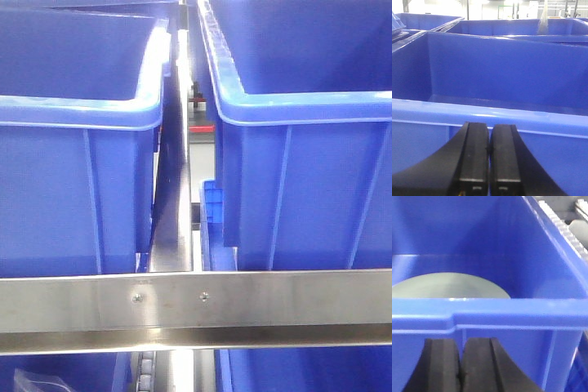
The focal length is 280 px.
How far is the blue bin at [449, 313] from me, looking through this camera in inches?
7.4 inches
Which one is farther, camera-wise: the point at [463, 197] or the green plate at [444, 288]?
The point at [463, 197]
I'm checking: the point at [557, 333] further than 3.9 inches from the camera?
Yep
